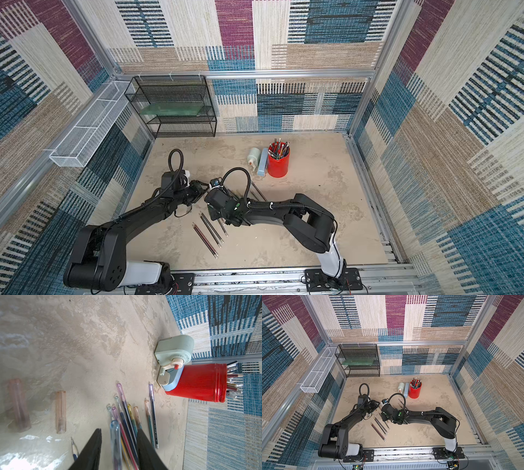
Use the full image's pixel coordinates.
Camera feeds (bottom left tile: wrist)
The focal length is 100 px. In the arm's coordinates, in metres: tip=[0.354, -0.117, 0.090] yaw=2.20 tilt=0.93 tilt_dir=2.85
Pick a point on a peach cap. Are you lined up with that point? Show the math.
Peach cap: at (61, 412)
Spot straight below the gripper: (84, 416)
Error right in the picture ≈ -0.029 m
Error up in the picture ≈ 0.010 m
Picture right, in the arm's axes = (cos(yaw), sin(yaw)) = (cos(2.20), sin(2.20)) = (-0.589, 0.808)
Picture up, in the arm's axes = (-sin(yaw), cos(yaw)) = (-0.808, -0.589)
Move = error right × picture right + error up × picture up = -0.029 × (-0.589, 0.808) + 0.010 × (-0.808, -0.589) = (0.009, -0.029) m
Target = tip + move = (0.354, -0.117) + (0.009, -0.029) = (0.363, -0.146) m
Distance to move = √(0.009² + (-0.029)²) = 0.030 m
Lined up (within 0.02 m)? 0.030 ≥ 0.02, so no
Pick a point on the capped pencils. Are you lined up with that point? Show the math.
Capped pencils: at (122, 398)
Spot straight below the gripper: (84, 416)
Error right in the picture ≈ 0.075 m
Error up in the picture ≈ 0.015 m
Picture right, in the arm's axes = (cos(yaw), sin(yaw)) = (cos(2.20), sin(2.20)) = (-0.589, 0.808)
Picture up, in the arm's axes = (-sin(yaw), cos(yaw)) = (-0.808, -0.589)
Move = error right × picture right + error up × picture up = 0.075 × (-0.589, 0.808) + 0.015 × (-0.808, -0.589) = (-0.056, 0.052) m
Target = tip + move = (0.354, -0.117) + (-0.056, 0.052) = (0.298, -0.065) m
Distance to move = √((-0.056)² + 0.052²) = 0.076 m
Lined up (within 0.02 m)? 0.076 ≥ 0.02, so no
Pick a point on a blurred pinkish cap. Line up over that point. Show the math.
Blurred pinkish cap: at (20, 404)
Spot straight below the gripper: (84, 416)
Error right in the picture ≈ -0.065 m
Error up in the picture ≈ 0.025 m
Picture right, in the arm's axes = (cos(yaw), sin(yaw)) = (cos(2.20), sin(2.20)) = (-0.589, 0.808)
Picture up, in the arm's axes = (-sin(yaw), cos(yaw)) = (-0.808, -0.589)
Move = error right × picture right + error up × picture up = -0.065 × (-0.589, 0.808) + 0.025 × (-0.808, -0.589) = (0.018, -0.067) m
Target = tip + move = (0.354, -0.117) + (0.018, -0.067) = (0.372, -0.184) m
Distance to move = √(0.018² + (-0.067)²) = 0.069 m
Lined up before the move (within 0.02 m)? 0.069 ≥ 0.02, so no
